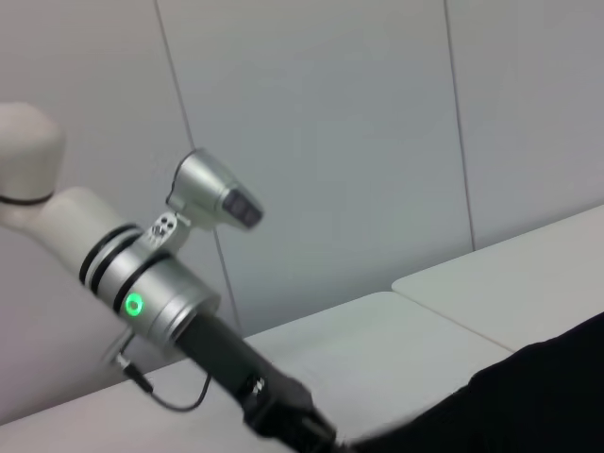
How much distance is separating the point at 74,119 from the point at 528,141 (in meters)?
0.668

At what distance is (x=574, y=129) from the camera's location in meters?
0.932

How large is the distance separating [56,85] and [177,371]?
1.235 feet

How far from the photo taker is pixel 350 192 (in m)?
0.842

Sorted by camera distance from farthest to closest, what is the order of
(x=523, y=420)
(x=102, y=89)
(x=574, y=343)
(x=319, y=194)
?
(x=319, y=194) → (x=102, y=89) → (x=574, y=343) → (x=523, y=420)

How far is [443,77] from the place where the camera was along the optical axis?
0.838 m

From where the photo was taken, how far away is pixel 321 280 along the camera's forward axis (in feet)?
2.837

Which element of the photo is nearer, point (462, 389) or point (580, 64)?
point (462, 389)

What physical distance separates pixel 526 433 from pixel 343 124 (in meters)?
0.484

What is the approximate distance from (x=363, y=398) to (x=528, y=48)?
596 millimetres

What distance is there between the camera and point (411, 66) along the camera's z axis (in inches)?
32.25

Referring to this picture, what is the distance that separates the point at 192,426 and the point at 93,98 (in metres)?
0.407

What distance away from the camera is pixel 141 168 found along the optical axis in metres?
0.746

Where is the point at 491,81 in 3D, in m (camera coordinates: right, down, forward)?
(0.274, -0.219, 0.862)

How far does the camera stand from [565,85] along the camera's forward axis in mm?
903

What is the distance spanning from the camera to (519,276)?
0.774m

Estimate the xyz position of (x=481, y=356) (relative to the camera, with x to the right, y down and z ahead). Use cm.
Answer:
(18.1, 13.4, 60.0)

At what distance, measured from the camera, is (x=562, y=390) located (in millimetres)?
511

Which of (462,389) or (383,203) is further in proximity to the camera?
(383,203)

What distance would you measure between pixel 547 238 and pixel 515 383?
16.19 inches

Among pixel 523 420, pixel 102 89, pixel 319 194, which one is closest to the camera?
pixel 523 420

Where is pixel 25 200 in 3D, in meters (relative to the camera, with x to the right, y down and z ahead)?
(-0.216, -0.021, 0.441)
